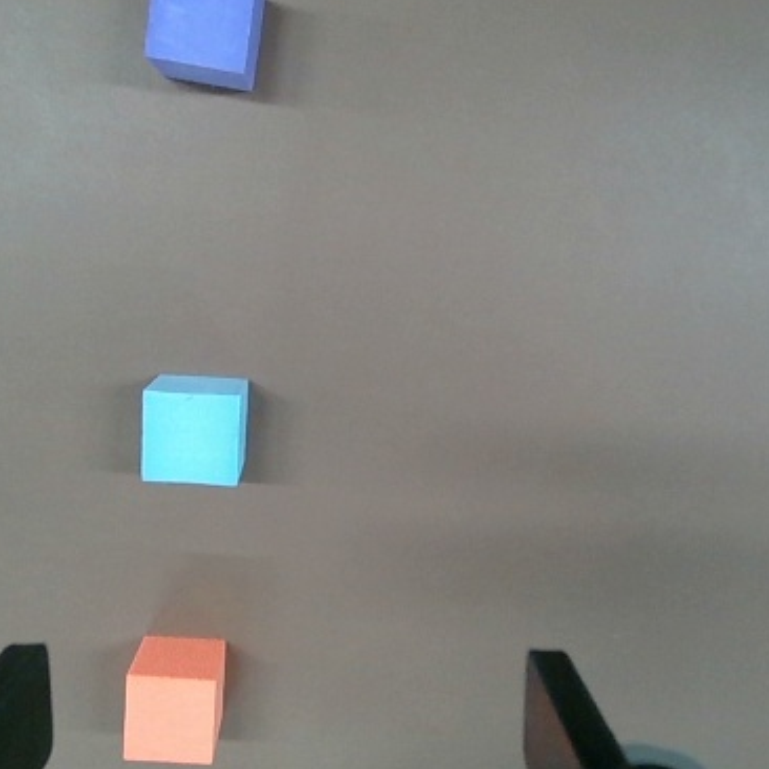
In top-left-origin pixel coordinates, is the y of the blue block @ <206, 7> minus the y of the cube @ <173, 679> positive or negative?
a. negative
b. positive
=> a. negative
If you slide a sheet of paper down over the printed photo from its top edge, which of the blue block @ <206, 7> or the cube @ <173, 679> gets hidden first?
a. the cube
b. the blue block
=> b. the blue block
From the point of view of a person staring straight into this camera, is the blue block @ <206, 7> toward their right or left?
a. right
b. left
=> a. right
